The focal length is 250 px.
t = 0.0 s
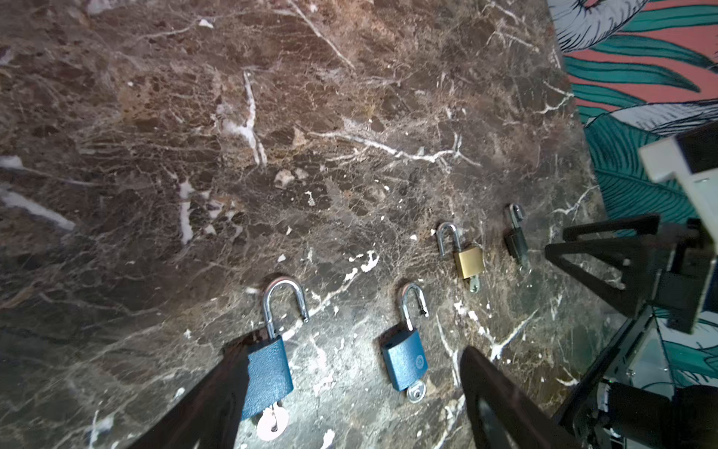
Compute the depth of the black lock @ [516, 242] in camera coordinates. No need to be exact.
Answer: 32 centimeters.
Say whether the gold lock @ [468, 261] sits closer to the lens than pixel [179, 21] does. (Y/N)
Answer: N.
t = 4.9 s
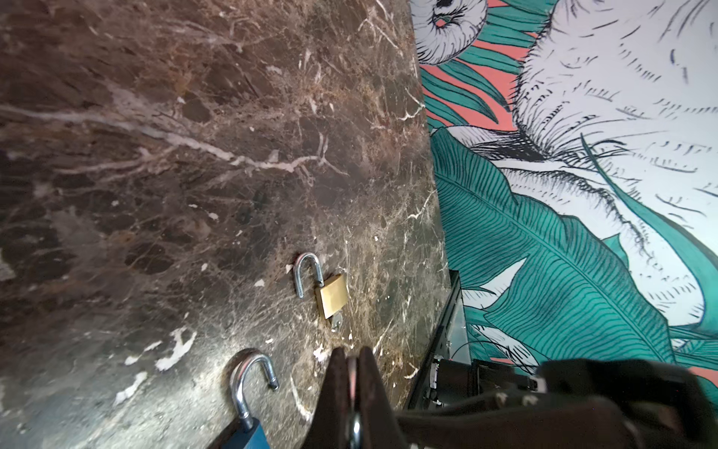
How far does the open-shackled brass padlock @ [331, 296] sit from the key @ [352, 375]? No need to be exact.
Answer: 16 centimeters.
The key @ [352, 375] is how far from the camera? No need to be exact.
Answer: 8 centimeters.
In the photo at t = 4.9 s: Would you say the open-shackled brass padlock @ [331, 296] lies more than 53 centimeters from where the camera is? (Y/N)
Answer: N.
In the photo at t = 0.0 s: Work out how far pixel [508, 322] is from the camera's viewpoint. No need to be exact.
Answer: 31 centimeters.
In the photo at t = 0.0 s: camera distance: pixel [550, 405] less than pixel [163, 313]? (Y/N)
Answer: N.
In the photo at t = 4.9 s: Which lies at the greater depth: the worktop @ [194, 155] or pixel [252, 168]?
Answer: Pixel [252, 168].
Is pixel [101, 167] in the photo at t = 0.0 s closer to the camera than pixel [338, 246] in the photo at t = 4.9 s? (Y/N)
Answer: Y.
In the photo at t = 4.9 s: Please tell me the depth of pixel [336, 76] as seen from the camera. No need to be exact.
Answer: 28 centimeters.
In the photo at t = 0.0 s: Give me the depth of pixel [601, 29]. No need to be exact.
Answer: 51 centimeters.
